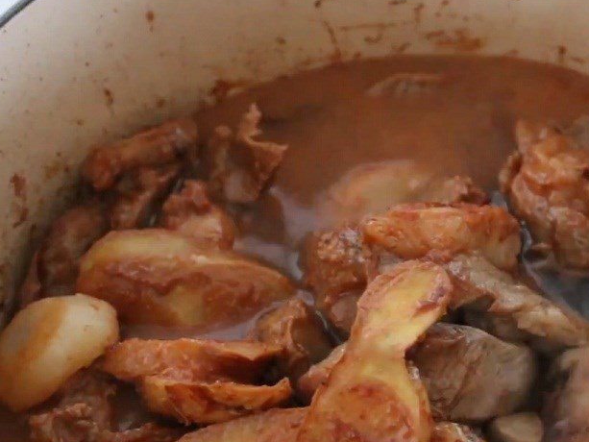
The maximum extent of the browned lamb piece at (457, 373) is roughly 1.9 in.
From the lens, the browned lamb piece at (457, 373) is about 14.1 in away.
